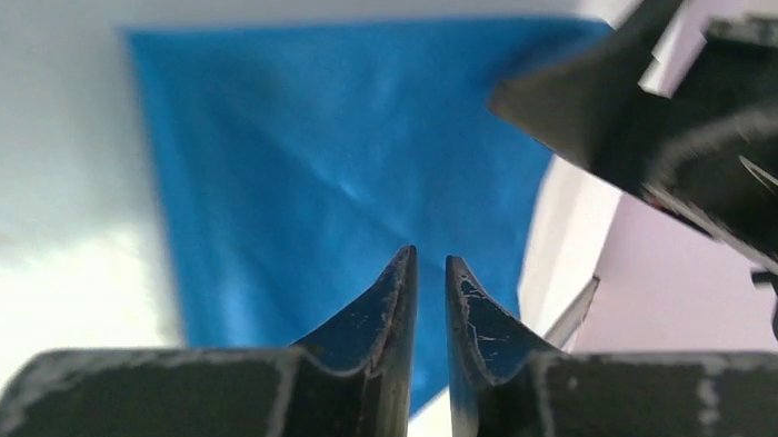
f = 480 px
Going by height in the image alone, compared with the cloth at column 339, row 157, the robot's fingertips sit lower.
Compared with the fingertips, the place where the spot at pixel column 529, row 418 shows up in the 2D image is lower.
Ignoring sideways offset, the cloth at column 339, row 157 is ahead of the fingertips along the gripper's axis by 3.2 cm.
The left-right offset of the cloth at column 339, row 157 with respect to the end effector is 3.0 cm to the left.
